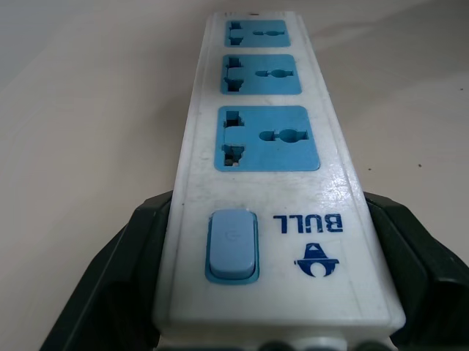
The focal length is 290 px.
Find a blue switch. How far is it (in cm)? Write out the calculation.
Position in the image: (232, 245)
Endpoints: (232, 209), (232, 284)
Size in pixels = 284 - 209 = 75 px
Physical size ≈ 1.8 cm
Depth = focal length * physical size / size in pixels = 290 * 1.8 / 75 = 7.0 cm
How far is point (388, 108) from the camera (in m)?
0.151
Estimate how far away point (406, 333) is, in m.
0.063
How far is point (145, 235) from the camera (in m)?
0.068
